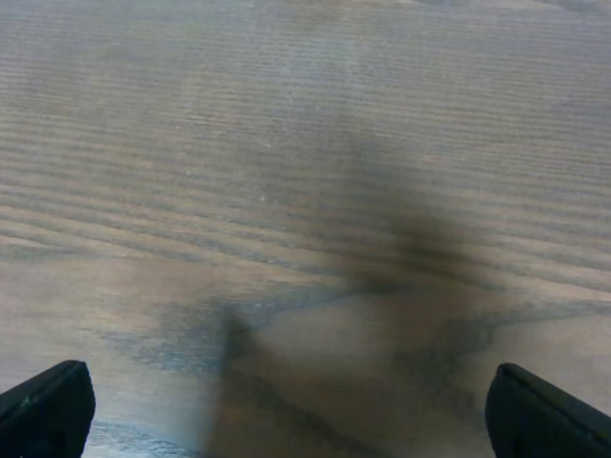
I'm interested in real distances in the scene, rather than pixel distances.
How far is the point at (28, 146) located from the point at (138, 382)? Answer: Roughly 14 cm
Please report the distance between the lens and the point at (80, 116). Answer: Roughly 22 cm
Find the distance between the point at (587, 205) and the point at (355, 311). Answer: Roughly 12 cm
For my depth test, please say which of the point at (28, 146) and the point at (138, 382) is the farther object. Answer: The point at (28, 146)
Which of these two is further from the camera: the point at (432, 418), the point at (587, 205)? Answer: The point at (587, 205)
Work out how far the point at (355, 311) is from the camera's viewpoint. Answer: Roughly 18 cm
Checking: how far is the point at (387, 263) from my camera right now? Answer: Roughly 19 cm
